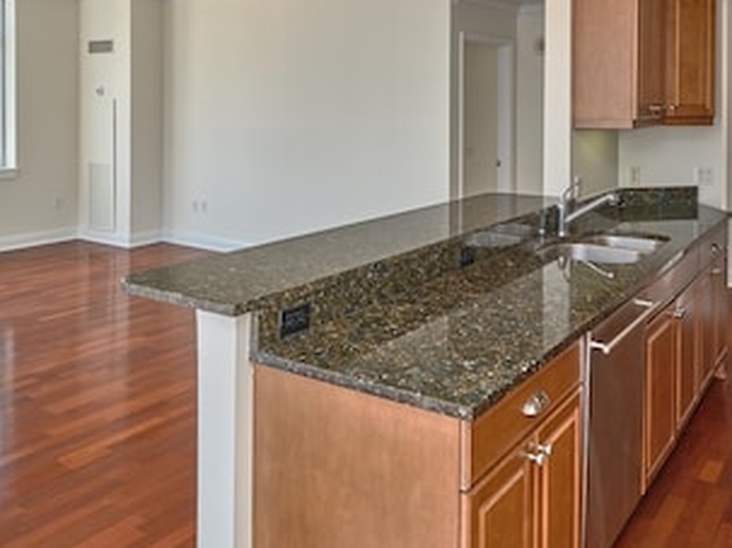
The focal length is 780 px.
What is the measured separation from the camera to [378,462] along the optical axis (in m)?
1.69

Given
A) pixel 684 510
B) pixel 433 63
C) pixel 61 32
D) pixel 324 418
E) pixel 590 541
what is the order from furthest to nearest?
pixel 61 32 → pixel 433 63 → pixel 684 510 → pixel 590 541 → pixel 324 418

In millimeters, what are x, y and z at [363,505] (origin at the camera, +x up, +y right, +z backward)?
(-477, 2, -1717)

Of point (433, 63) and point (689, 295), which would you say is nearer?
point (689, 295)

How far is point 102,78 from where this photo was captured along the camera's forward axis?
25.5ft

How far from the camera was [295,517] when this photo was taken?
1835 millimetres

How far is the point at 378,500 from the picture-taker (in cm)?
169

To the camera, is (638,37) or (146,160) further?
(146,160)

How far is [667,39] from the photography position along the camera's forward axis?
12.4ft

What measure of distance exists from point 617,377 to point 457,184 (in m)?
3.85

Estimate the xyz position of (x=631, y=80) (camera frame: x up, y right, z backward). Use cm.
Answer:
(87, 121, -338)

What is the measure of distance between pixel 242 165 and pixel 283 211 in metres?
0.64

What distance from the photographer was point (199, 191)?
775cm

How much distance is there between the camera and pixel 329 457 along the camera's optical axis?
5.78ft

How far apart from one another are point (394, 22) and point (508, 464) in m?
4.96

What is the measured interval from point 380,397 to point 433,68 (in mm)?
4614

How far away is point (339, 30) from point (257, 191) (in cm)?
171

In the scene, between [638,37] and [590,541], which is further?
[638,37]

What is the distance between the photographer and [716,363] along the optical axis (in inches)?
147

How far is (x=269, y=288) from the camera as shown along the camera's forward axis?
1.92 m

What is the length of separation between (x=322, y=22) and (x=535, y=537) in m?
5.42

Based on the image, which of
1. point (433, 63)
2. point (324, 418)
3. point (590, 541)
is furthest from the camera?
point (433, 63)

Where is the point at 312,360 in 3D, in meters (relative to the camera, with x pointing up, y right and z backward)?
(-0.19, -0.11, -1.79)
